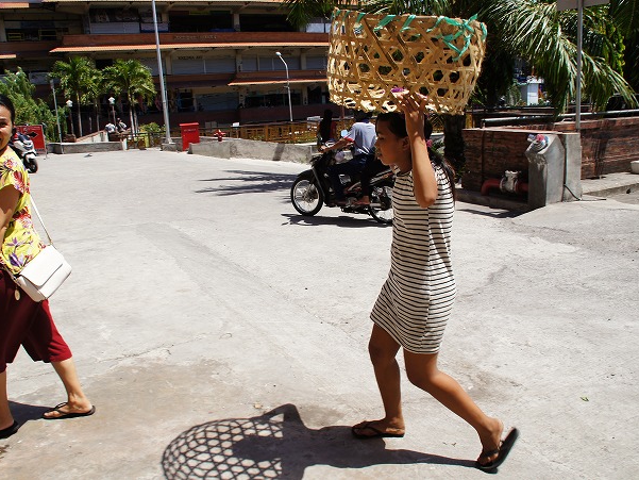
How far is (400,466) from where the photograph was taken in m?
3.17

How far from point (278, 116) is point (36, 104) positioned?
19.3 meters

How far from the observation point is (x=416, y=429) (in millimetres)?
3561

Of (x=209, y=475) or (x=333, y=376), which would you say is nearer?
(x=209, y=475)

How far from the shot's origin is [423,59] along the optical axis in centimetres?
280

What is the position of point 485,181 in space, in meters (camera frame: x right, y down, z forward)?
(2.73, -0.96, 10.65)

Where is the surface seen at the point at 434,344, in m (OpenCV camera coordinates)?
(0.53, 0.48, 2.99)

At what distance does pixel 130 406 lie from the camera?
3.87 metres

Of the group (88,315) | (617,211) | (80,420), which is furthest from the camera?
(617,211)

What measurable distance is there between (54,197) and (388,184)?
7593 millimetres

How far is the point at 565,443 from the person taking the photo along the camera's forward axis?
3398 mm

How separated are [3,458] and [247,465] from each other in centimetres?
128

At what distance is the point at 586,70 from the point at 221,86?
41874 mm

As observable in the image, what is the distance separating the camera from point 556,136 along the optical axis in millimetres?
9495

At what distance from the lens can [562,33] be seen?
41.0 ft

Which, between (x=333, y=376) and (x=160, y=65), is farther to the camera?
(x=160, y=65)

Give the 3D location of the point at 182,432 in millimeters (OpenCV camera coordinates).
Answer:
(-750, 1052, 3524)

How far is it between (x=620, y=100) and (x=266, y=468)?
16546 mm

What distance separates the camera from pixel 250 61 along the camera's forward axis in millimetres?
51616

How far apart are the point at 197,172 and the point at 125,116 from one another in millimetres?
33277

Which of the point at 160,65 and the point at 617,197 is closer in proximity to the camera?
the point at 617,197

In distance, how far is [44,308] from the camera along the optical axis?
3.60 metres

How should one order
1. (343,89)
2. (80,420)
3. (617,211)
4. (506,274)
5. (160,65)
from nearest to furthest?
(343,89)
(80,420)
(506,274)
(617,211)
(160,65)
